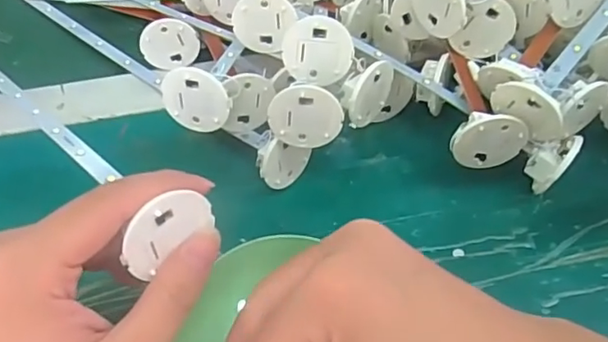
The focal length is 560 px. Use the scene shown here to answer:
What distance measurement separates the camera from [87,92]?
380 millimetres

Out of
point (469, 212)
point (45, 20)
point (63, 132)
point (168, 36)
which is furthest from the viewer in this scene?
point (45, 20)

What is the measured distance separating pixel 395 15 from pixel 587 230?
0.169 metres

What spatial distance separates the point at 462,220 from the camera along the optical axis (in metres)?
0.321

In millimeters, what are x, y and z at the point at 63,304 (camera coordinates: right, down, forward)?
(-80, 44, 186)

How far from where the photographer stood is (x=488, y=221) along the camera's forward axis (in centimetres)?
32.1

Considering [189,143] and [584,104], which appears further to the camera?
[189,143]

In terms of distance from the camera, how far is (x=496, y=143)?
11.96 inches

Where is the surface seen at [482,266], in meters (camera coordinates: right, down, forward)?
(0.096, 0.051, 0.307)

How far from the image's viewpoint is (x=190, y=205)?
0.710 feet

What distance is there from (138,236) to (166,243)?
0.044ft

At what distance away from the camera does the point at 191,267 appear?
21.4 cm

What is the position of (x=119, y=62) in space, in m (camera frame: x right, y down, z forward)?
(-0.131, -0.077, 0.394)

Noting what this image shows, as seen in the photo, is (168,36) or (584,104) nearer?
(584,104)

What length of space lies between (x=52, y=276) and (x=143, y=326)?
0.036 meters

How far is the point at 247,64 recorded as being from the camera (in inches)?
15.18

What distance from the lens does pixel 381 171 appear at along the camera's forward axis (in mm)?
347

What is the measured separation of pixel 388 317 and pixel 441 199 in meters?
0.158

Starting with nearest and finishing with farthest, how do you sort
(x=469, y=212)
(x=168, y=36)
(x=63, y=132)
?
(x=63, y=132) → (x=469, y=212) → (x=168, y=36)

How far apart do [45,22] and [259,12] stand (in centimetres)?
20.6

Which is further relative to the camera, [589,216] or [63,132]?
[589,216]

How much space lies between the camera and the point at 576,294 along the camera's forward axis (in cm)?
29.8

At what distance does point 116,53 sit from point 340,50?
0.602 feet
